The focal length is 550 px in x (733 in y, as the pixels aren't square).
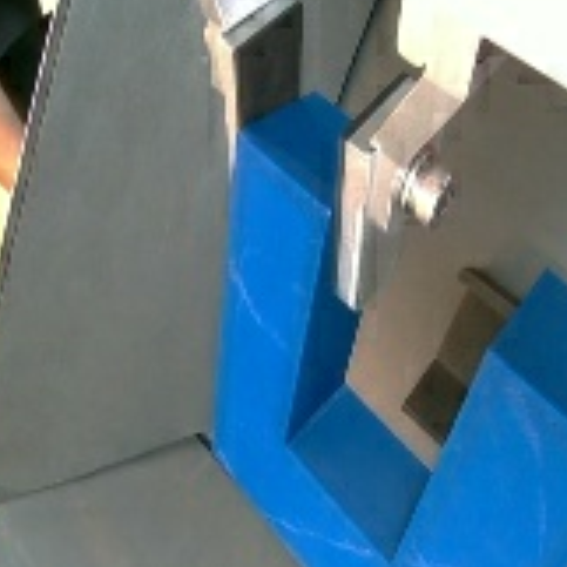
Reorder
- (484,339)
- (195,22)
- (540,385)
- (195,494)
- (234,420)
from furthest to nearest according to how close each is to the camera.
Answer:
(195,494)
(195,22)
(484,339)
(234,420)
(540,385)

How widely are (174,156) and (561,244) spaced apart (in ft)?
0.94

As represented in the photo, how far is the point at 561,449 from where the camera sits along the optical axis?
10.0 centimetres

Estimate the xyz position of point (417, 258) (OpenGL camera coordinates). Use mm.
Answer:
(101, 14, -415)

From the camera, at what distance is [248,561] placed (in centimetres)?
46.0

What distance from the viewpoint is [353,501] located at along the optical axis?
152 millimetres

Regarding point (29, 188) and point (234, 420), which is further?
point (29, 188)

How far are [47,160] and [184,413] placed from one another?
0.20m

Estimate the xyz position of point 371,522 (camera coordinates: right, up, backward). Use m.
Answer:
(0.024, -0.050, -0.149)

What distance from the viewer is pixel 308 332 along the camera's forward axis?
139 millimetres

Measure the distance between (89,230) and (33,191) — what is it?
0.153ft

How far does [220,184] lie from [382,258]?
0.33 m

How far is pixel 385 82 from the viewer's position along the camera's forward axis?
16.91 inches

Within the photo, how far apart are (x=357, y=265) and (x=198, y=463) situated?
1.366ft

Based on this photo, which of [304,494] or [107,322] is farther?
[107,322]

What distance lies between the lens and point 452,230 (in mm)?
402

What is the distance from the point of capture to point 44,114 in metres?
0.42

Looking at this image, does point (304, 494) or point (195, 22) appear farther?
point (195, 22)

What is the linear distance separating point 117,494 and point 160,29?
30.3 centimetres

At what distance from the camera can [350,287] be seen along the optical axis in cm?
12.7

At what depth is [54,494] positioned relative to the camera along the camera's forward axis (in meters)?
0.50

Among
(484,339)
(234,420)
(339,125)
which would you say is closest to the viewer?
(339,125)

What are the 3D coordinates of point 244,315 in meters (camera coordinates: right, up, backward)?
(-0.011, -0.007, -0.153)
